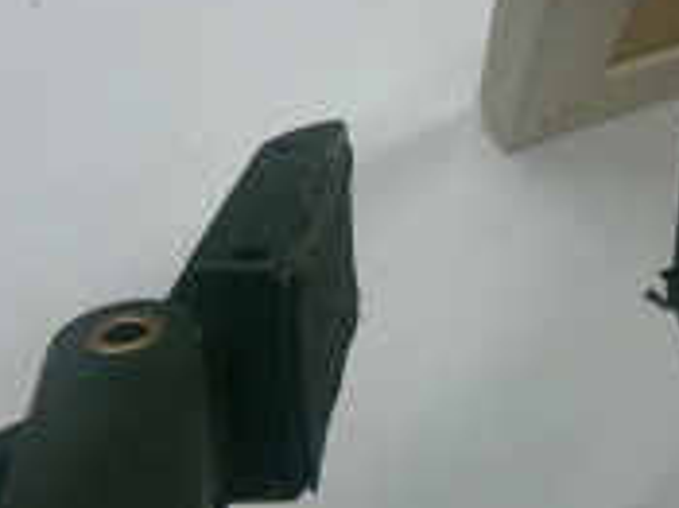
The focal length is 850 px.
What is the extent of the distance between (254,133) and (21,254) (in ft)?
0.212

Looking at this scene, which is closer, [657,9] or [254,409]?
[254,409]

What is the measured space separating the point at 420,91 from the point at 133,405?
0.584ft

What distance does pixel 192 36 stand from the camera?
10.30 inches

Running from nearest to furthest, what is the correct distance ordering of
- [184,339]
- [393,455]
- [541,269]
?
[184,339]
[393,455]
[541,269]

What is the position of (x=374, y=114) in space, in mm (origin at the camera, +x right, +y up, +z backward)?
(10, 38, -231)

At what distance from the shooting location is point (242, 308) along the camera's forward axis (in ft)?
0.266

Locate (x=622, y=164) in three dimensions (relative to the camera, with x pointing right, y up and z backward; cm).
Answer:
(7.3, 2.3, -20.8)

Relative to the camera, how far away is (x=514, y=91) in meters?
0.197

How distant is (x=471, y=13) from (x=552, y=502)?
151 millimetres

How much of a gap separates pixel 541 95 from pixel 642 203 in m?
0.037

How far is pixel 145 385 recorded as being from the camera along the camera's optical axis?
7.2cm

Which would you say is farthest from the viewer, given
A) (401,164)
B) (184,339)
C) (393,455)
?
(401,164)

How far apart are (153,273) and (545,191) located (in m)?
0.097

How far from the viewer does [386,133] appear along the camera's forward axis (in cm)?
22.6

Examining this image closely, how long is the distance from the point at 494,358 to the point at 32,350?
0.103 metres

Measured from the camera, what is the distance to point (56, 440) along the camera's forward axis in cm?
6.7

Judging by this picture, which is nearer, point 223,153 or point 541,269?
point 541,269

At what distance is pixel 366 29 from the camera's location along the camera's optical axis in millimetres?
253

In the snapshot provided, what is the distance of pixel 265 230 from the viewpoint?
3.42 inches

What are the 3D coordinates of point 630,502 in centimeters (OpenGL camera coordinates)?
(5.6, -4.8, -15.8)

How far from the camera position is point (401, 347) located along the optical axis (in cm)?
18.6

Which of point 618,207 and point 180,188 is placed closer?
point 618,207
